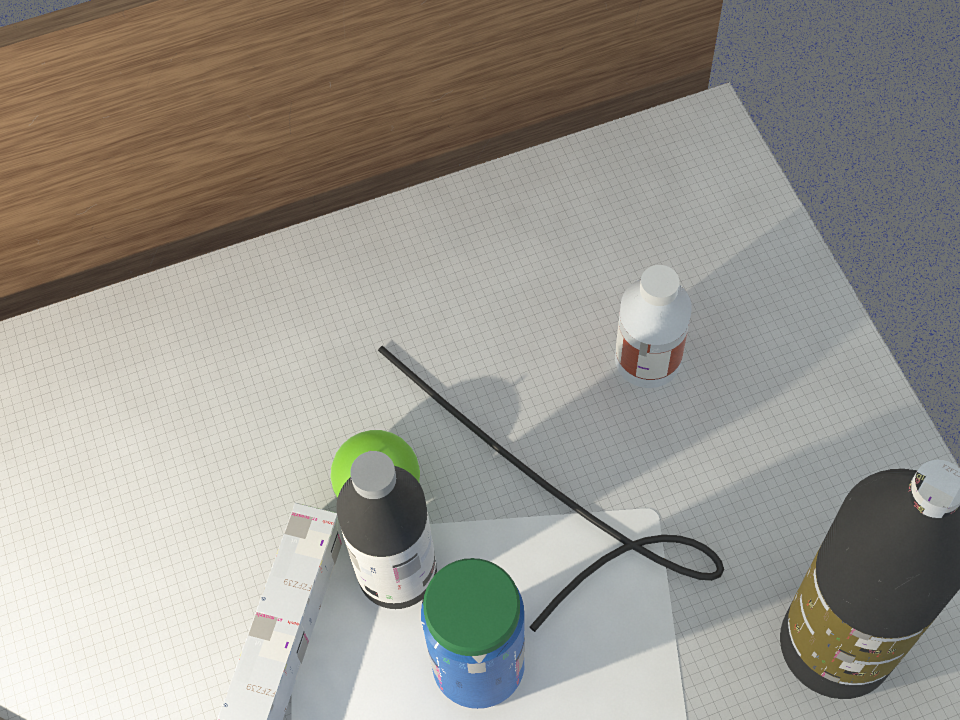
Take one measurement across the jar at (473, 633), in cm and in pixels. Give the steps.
True span ≈ 6.9 cm
Edges: (424, 633), (524, 633)
Apparent span = 524 - 424 = 100 px
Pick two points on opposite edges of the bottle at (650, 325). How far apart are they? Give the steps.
True span ≈ 5.4 cm
Edges: (619, 320), (686, 331)
Apparent span = √((686 - 619)² + (331 - 320)²) = 68 px
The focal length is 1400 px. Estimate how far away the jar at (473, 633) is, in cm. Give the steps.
Depth = focal length · true span / apparent span = 1400 · 6.9 / 100 = 96.6 cm
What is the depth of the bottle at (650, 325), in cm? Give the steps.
Depth = focal length · true span / apparent span = 1400 · 5.4 / 68 = 111.2 cm
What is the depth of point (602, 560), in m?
1.111
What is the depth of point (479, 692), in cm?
101.8
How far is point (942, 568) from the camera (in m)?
0.843
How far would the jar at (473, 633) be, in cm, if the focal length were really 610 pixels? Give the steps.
Depth = focal length · true span / apparent span = 610 · 6.9 / 100 = 42.1 cm
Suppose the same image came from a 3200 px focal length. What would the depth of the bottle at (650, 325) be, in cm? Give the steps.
Depth = focal length · true span / apparent span = 3200 · 5.4 / 68 = 254.1 cm
